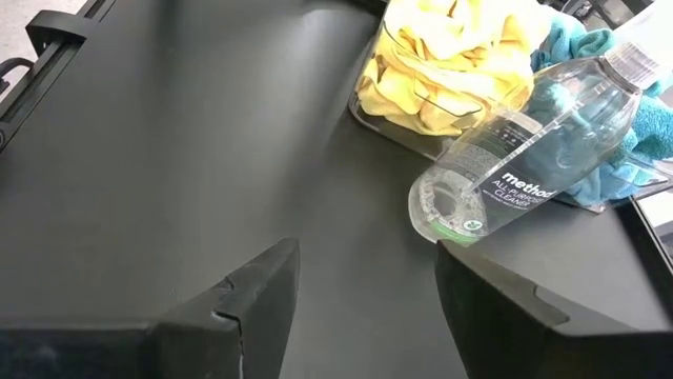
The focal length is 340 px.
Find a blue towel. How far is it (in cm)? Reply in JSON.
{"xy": [613, 182], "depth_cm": 42.2}
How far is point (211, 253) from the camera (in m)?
0.25
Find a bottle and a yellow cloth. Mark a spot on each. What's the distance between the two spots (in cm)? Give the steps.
Bottle: pixel (527, 154), depth ≈ 24.1 cm
Yellow cloth: pixel (447, 67), depth ≈ 35.2 cm
Gap in the image plane ≈ 10.3 cm
Depth gap = 35.2 - 24.1 = 11.1 cm
Straight-line distance = √(gap in the image plane² + depth gap²) = √(10.3² + 11.1²) = 15.1 cm
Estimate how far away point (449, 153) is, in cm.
30.8
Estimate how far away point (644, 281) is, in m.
0.45
